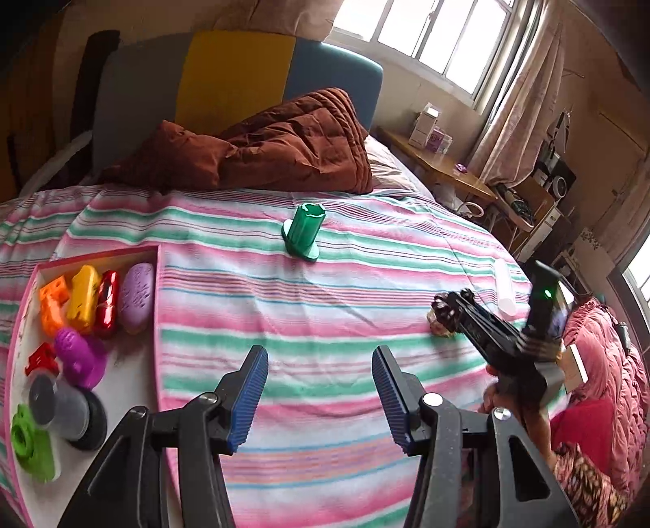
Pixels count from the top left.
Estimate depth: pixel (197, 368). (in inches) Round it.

It's roughly 7 in from the lens.

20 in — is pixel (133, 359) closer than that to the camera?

yes

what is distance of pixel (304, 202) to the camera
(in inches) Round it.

It's 16 in away.

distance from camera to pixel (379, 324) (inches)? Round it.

I'd say 11 in.

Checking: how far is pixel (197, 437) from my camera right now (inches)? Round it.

About 2 in.

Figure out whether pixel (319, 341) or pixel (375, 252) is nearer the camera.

The closer one is pixel (319, 341).

